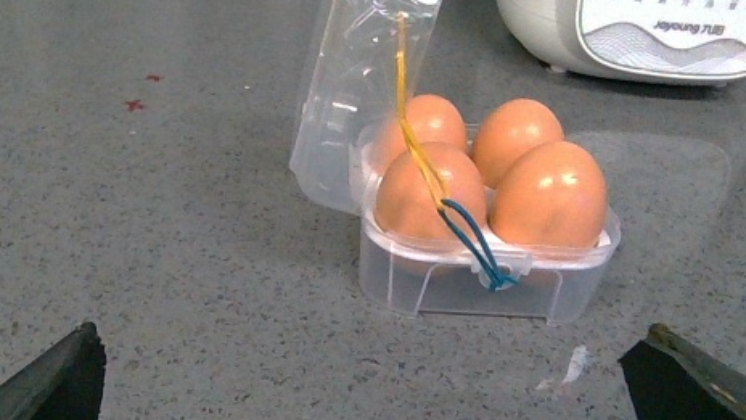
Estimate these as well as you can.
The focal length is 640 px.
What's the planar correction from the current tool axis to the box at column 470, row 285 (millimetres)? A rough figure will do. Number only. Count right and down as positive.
52, 75
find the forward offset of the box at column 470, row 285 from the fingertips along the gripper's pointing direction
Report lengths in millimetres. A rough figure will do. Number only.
118
